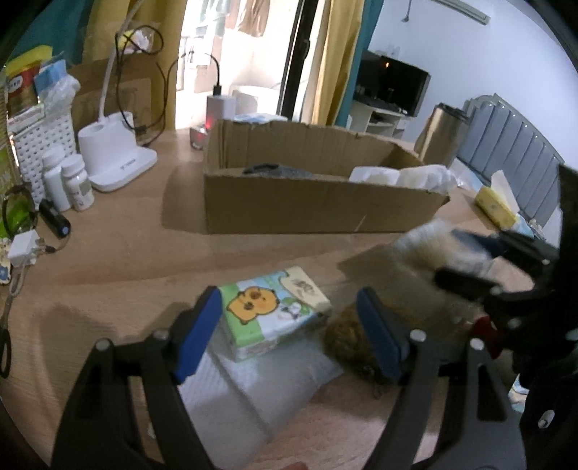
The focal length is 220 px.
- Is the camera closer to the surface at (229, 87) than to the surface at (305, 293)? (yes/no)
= No.
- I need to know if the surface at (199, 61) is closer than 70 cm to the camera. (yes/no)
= No.
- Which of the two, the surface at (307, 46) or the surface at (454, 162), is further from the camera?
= surface at (307, 46)
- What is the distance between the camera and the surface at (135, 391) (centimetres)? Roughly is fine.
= 9
